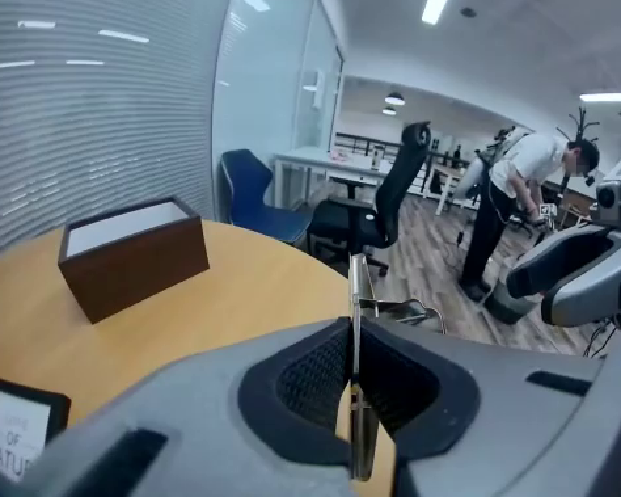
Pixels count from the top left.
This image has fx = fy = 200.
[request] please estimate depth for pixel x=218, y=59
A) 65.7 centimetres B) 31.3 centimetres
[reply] A
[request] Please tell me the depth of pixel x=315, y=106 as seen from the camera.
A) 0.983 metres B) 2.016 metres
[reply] B
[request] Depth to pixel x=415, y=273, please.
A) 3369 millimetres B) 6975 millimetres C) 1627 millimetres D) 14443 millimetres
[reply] C
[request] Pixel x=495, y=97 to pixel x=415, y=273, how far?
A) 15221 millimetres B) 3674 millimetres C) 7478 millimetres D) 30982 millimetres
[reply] B
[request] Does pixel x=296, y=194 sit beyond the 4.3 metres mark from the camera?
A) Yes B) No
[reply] B
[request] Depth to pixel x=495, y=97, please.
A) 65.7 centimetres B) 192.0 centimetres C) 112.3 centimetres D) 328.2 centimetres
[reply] B
